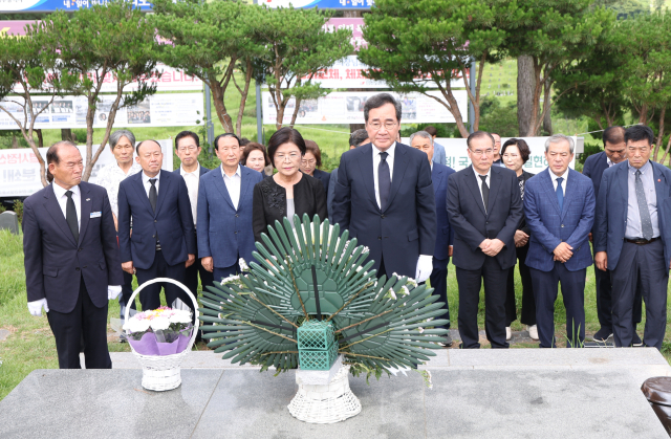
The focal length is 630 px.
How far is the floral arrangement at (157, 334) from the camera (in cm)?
251.0
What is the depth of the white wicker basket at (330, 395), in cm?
222.5
